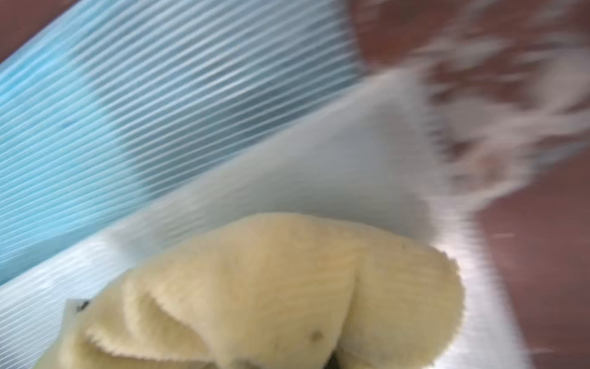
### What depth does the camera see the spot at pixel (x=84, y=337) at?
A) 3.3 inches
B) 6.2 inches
A)

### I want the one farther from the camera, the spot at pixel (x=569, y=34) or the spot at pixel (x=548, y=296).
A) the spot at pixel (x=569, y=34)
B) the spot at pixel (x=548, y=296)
B)

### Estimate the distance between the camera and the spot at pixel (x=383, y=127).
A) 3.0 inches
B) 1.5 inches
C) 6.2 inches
A)

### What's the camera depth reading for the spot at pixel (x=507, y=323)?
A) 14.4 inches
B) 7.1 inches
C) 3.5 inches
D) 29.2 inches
C)

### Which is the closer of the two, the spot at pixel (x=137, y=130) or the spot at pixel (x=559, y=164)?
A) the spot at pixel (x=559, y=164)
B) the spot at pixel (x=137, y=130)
A)

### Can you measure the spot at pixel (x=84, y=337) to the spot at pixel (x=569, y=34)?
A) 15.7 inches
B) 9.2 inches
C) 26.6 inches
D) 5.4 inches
D)

